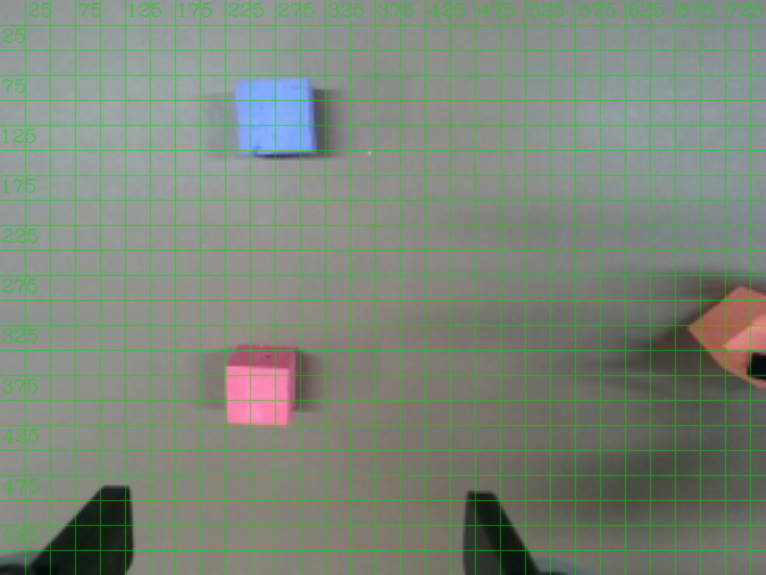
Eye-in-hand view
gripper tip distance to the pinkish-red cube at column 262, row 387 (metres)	0.372
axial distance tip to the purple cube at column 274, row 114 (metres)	0.324
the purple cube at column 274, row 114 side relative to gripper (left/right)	left
